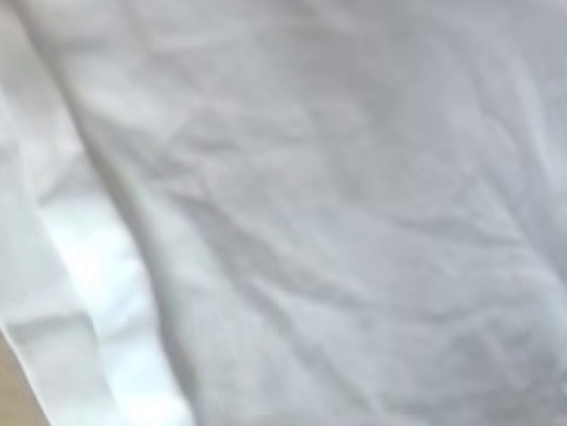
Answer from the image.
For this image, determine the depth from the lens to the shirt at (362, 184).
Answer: 214 mm
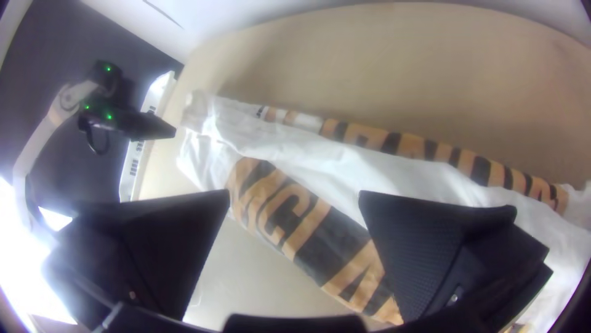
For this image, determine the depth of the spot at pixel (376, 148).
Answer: 195 mm
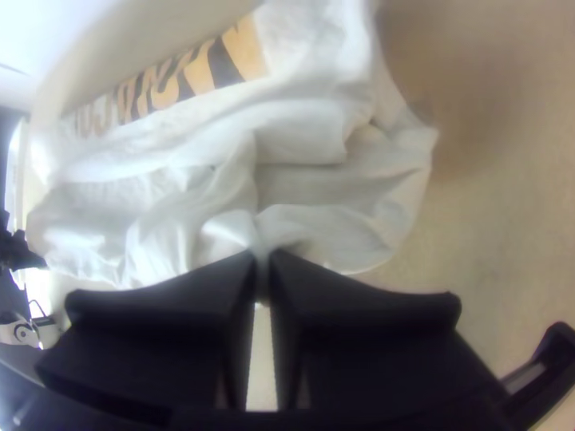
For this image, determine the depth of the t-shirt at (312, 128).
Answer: 174 mm
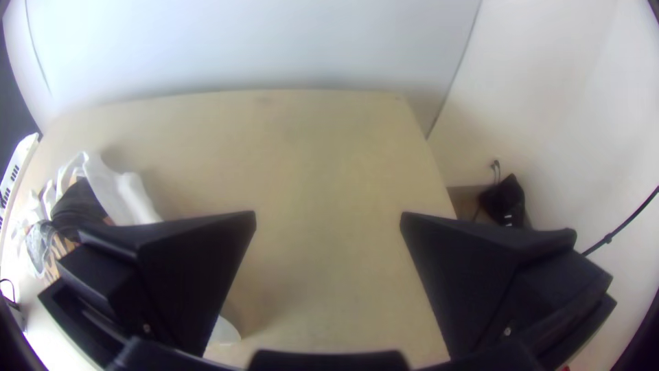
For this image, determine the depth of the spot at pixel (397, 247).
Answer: 287 mm
